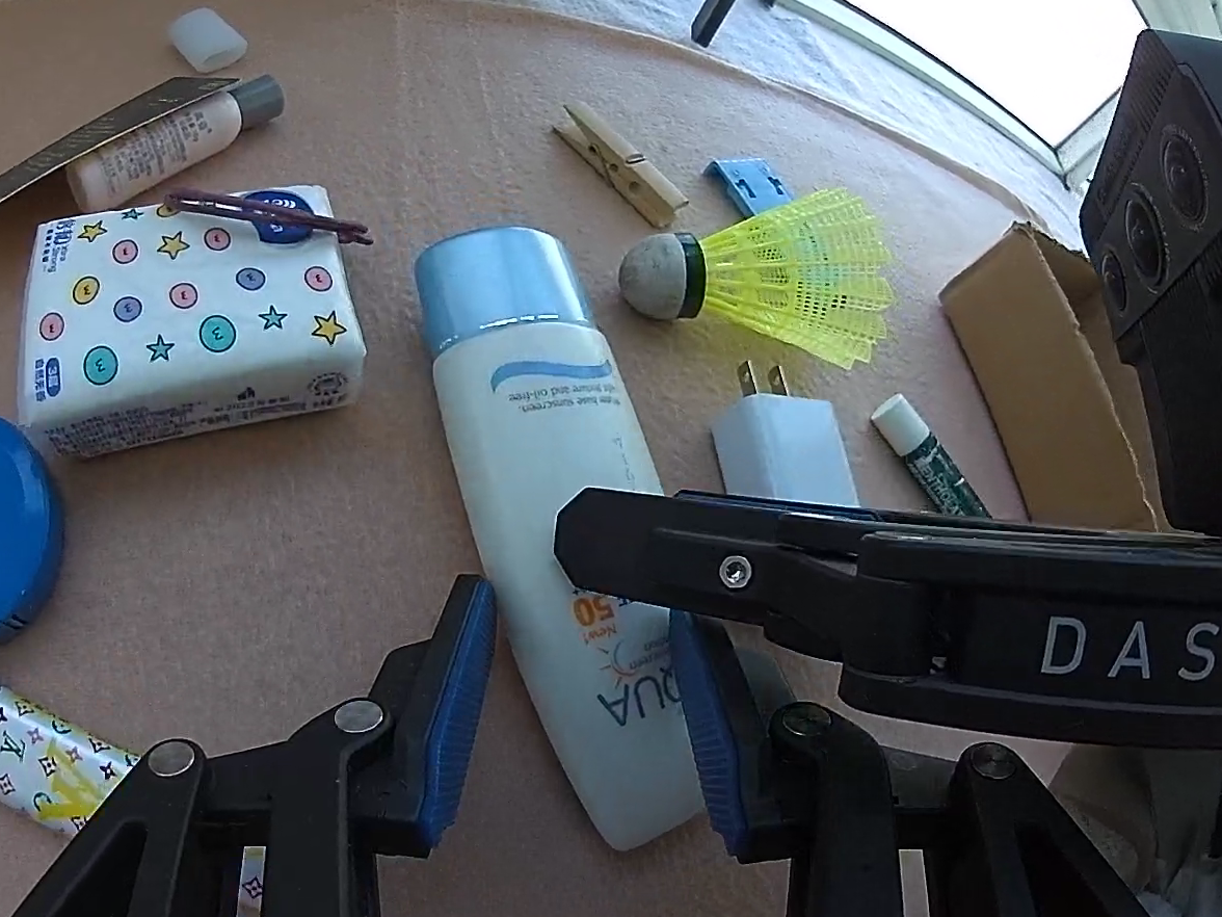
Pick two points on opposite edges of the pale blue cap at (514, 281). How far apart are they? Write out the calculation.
Actual size ~ 3.8 cm
Edges: (419, 299), (574, 270)
Size in pixels = sqrt((574 - 419)**2 + (299 - 270)**2) = 158 px
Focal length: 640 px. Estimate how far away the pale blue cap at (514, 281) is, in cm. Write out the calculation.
Distance from the camera = focal length * actual size / size in pixels = 640 * 3.8 / 158 = 15.4 cm
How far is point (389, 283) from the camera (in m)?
0.16
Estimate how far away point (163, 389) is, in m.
0.10
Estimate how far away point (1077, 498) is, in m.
0.22
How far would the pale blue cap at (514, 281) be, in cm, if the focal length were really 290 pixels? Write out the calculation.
Distance from the camera = focal length * actual size / size in pixels = 290 * 3.8 / 158 = 7.0 cm
